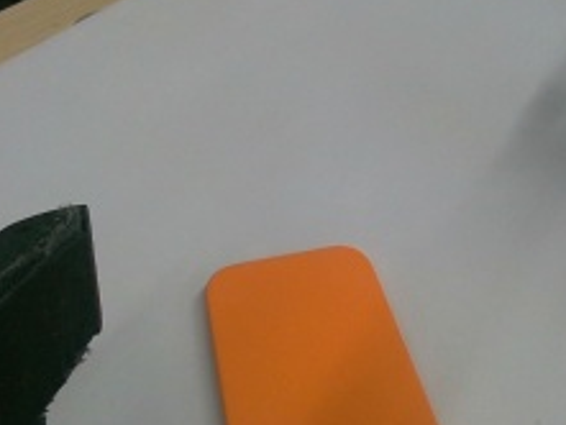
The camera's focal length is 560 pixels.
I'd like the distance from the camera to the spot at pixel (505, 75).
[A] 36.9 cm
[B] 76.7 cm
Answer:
A
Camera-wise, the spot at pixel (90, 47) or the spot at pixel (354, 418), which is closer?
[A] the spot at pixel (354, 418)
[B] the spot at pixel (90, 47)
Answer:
A
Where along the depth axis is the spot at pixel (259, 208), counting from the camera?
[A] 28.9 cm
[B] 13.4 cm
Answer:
A
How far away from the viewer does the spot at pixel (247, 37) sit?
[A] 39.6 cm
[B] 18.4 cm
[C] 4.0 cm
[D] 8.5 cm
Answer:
A
